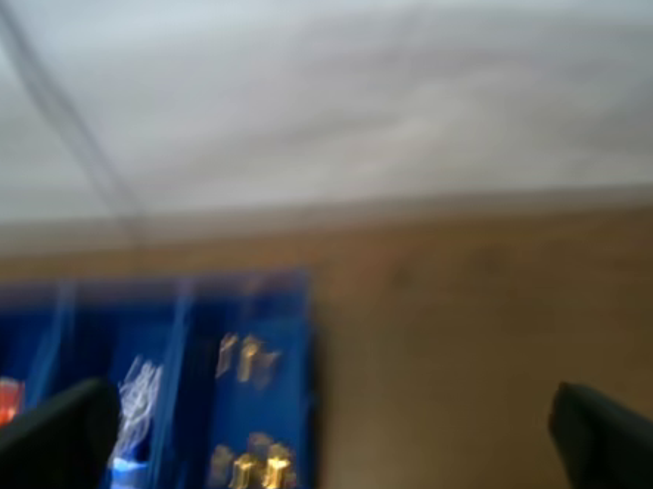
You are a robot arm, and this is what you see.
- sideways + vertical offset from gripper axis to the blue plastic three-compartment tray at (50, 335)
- Left by 22.5 cm / down by 16.6 cm.
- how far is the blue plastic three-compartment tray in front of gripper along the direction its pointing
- 20.9 cm.
